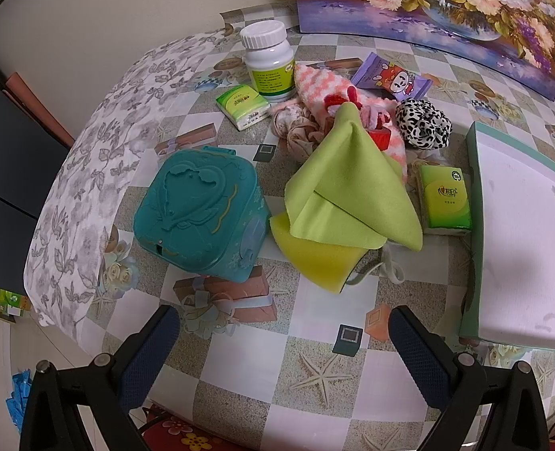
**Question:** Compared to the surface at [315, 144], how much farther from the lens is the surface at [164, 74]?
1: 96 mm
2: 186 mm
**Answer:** 2

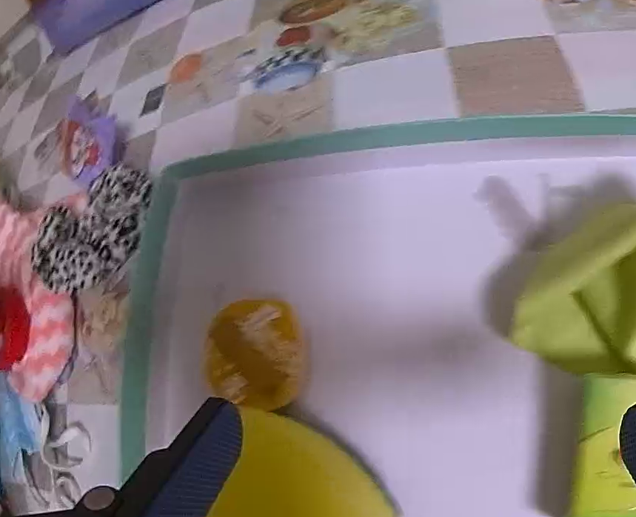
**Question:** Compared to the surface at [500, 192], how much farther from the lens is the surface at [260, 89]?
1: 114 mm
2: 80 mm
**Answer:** 2

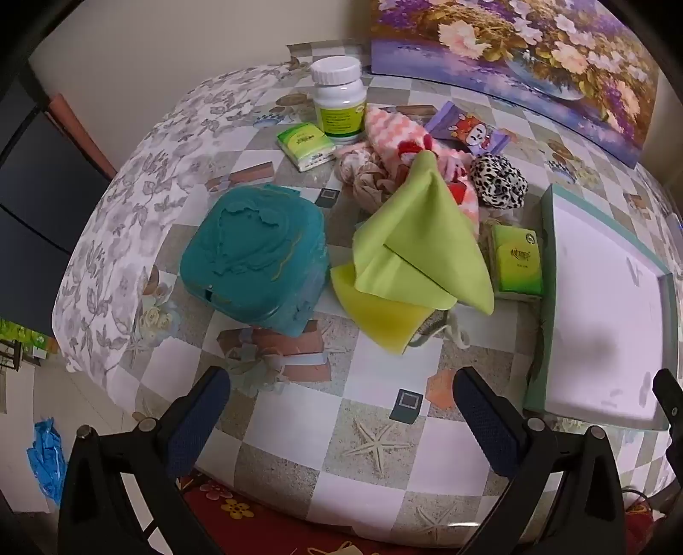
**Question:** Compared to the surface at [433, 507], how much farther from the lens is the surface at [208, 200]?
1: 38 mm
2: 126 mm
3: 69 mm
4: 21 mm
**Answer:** 2

